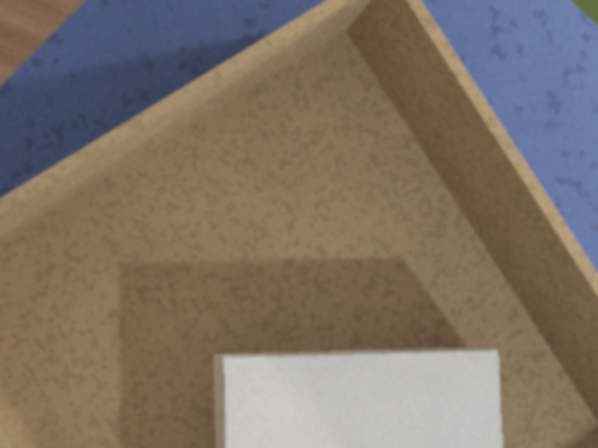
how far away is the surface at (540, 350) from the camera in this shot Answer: 73.9 centimeters
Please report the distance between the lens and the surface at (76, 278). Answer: 69.8 centimeters
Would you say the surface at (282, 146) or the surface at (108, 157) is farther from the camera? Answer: The surface at (282, 146)
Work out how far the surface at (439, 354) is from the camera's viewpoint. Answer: 67.1 centimeters
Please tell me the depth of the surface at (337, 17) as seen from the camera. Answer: 65.2 centimeters
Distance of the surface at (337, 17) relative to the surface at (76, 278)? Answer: 21.3 centimeters
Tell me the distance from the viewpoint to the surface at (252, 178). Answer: 72.0 centimeters
